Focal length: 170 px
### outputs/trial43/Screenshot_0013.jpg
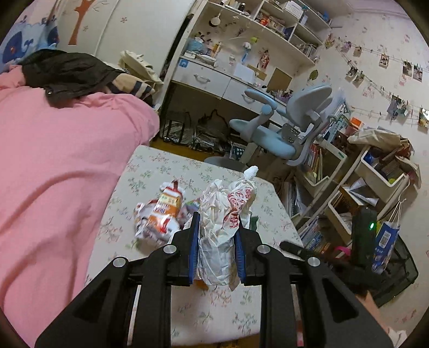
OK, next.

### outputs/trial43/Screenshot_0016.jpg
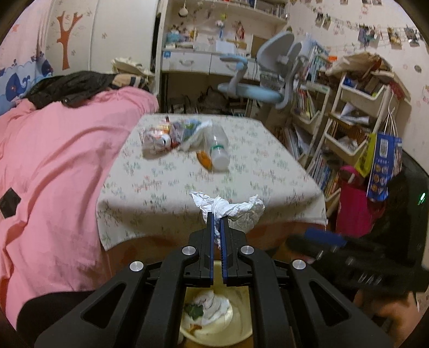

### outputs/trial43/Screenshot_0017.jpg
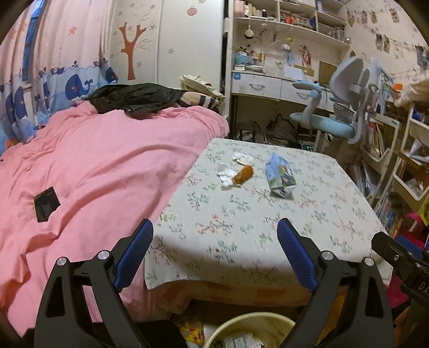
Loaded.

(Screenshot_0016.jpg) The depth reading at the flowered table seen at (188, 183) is 0.328 metres.
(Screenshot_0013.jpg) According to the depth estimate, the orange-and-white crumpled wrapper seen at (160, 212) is 0.270 metres from the camera.
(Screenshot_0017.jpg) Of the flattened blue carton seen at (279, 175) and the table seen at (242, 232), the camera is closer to the table.
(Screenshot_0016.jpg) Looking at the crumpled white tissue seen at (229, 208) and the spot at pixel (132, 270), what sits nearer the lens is the spot at pixel (132, 270).
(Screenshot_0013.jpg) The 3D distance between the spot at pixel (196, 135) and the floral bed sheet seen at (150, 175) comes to 1.256 metres.
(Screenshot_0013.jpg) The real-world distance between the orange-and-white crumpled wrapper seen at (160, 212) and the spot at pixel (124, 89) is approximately 0.649 metres.
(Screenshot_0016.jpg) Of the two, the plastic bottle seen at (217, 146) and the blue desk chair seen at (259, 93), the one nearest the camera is the plastic bottle.
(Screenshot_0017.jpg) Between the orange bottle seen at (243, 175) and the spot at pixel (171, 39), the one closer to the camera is the orange bottle seen at (243, 175).
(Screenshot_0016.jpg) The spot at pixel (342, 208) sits 0.651 metres from the camera.
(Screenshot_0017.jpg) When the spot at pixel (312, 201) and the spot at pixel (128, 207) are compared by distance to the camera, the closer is the spot at pixel (128, 207).
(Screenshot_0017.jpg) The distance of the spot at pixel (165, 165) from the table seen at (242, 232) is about 0.221 metres.
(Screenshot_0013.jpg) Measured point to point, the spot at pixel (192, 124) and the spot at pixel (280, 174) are 0.992 metres apart.
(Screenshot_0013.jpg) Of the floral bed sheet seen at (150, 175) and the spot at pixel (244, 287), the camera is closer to the spot at pixel (244, 287).
